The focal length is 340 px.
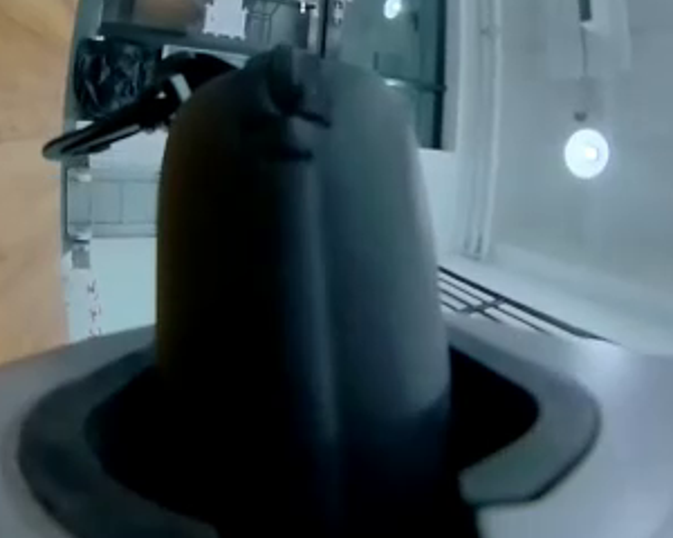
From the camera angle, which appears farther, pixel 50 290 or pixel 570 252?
pixel 570 252

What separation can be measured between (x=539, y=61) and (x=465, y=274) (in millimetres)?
2710

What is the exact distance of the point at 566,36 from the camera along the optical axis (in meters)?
2.865

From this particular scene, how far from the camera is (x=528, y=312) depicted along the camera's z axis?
2.744 m

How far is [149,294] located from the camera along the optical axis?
3.050 m

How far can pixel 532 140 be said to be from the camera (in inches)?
143.51

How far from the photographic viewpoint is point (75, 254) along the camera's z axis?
260.1cm

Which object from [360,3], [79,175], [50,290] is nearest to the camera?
[50,290]

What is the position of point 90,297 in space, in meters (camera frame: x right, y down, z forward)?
(-2.195, 0.393, 2.741)

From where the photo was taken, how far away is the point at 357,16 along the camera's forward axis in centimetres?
323.1

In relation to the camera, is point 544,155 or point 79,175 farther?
point 544,155

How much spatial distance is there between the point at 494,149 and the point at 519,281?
5.390ft

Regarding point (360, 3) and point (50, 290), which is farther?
point (360, 3)

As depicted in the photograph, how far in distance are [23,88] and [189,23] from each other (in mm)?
3246

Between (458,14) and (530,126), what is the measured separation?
172.2 cm

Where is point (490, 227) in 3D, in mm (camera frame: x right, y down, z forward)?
(2062, -470, 4416)

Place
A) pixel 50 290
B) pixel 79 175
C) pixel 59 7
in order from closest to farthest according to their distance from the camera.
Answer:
pixel 59 7 → pixel 50 290 → pixel 79 175

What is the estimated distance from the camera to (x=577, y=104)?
3075mm

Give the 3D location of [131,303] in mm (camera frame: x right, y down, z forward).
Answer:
(-1919, 432, 3004)

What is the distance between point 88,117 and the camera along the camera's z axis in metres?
2.276

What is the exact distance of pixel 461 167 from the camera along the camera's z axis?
4.129 meters

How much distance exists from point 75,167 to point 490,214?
4.702m

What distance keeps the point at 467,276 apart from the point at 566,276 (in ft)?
3.841
